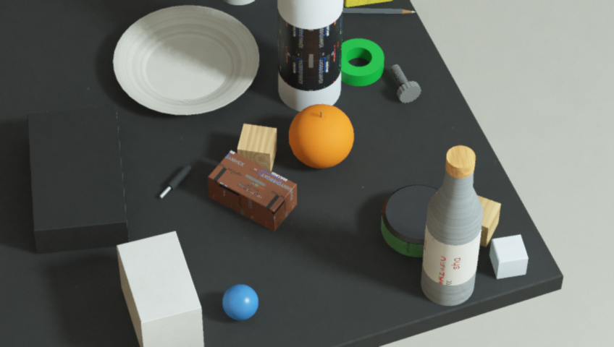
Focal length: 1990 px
Query: How much distance separates the camera from the plug @ column 177, row 179?
Result: 2.33 m.
Query: how far is the plug @ column 177, row 179 from point column 312, row 105 in real life
Result: 0.18 m.
Query: I need to know if point column 50, row 123 is closer than 4 m to the camera. Yes or no?
Result: Yes.
Query: For this image, determine the depth of the ball @ column 240, row 302.
Result: 2.19 m.
